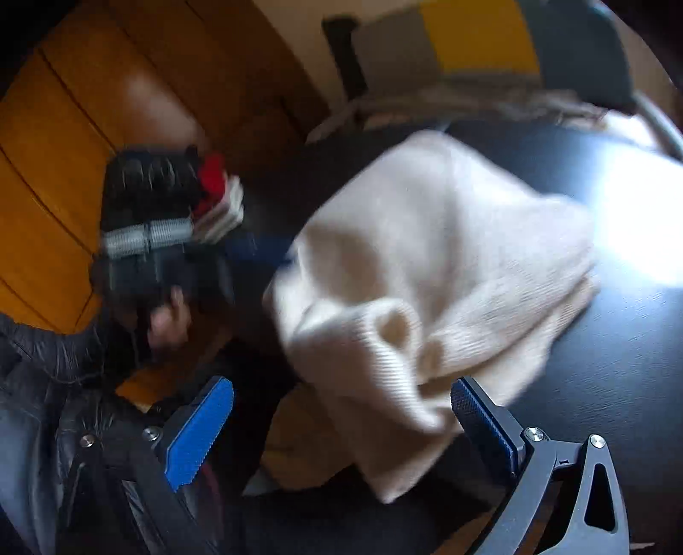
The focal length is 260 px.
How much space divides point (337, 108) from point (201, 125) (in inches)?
32.78

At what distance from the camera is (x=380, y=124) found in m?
0.85

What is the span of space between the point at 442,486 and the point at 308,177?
0.63 metres

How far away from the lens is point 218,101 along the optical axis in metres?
0.88

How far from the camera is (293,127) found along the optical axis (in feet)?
4.01

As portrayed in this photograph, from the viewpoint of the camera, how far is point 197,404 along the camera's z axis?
8.0 centimetres

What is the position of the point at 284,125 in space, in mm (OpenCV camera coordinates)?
(-305, -920, 1183)

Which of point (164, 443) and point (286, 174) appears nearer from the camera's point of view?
point (164, 443)

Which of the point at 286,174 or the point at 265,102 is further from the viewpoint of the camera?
the point at 265,102

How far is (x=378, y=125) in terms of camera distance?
849 mm

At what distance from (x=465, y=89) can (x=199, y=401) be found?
3.425ft

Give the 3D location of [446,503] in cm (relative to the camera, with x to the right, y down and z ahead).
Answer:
(7.7, 15.2, 13.5)

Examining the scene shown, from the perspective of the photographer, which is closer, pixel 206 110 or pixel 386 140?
pixel 386 140

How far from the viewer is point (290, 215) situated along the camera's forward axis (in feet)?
1.62

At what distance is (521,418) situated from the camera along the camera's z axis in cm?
14.5

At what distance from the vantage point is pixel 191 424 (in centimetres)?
7.1

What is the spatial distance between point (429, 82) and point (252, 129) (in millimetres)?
862

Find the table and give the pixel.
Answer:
(618, 363)

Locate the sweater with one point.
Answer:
[448, 238]
